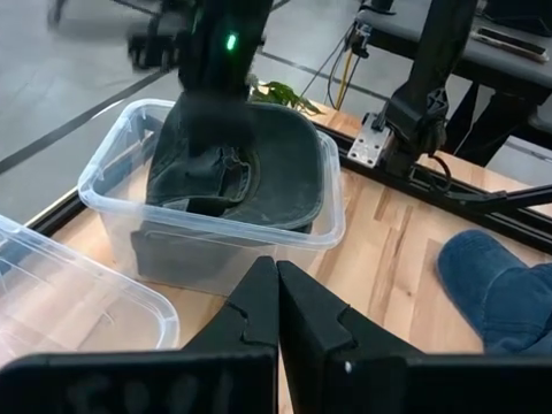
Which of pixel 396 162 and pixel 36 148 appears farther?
pixel 36 148

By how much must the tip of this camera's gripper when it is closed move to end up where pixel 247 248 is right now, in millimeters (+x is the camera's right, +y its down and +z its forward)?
(-29, 21, 249)

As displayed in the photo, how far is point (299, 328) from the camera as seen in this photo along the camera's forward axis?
77mm

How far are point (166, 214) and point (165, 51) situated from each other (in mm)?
141

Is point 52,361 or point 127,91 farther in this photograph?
point 127,91

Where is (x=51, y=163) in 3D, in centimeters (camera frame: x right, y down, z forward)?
(-113.6, -21.8, 178.5)

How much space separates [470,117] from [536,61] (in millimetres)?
159

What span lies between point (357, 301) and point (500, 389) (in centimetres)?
46.4

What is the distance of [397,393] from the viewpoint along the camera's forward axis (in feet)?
0.135

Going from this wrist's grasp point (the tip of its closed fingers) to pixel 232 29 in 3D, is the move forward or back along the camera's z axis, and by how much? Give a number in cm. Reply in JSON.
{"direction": "forward", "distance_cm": 19.2}

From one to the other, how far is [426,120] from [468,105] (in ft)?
1.478

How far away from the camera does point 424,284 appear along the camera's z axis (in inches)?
20.76

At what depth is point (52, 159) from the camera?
1806 millimetres

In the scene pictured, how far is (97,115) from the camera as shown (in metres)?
2.123

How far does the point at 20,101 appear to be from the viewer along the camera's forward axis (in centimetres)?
206.5

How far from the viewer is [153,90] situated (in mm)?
2426

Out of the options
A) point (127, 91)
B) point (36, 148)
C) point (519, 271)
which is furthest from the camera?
point (127, 91)

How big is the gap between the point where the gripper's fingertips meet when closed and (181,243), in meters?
0.277

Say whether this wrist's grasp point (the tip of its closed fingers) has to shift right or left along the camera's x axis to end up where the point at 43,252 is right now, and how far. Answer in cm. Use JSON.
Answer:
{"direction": "left", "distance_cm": 18.7}

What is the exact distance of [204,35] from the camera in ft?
0.999

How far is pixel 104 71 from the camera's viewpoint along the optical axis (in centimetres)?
245.8

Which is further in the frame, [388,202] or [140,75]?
[140,75]

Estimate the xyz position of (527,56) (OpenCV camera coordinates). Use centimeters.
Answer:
(52.8, -31.7, 82.7)

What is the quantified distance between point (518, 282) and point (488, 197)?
0.181 metres

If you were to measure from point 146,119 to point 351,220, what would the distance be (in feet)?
1.097

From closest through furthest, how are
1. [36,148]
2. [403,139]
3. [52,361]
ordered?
[52,361], [403,139], [36,148]

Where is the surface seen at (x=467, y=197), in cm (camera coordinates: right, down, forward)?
(31.6, -1.6, 64.2)
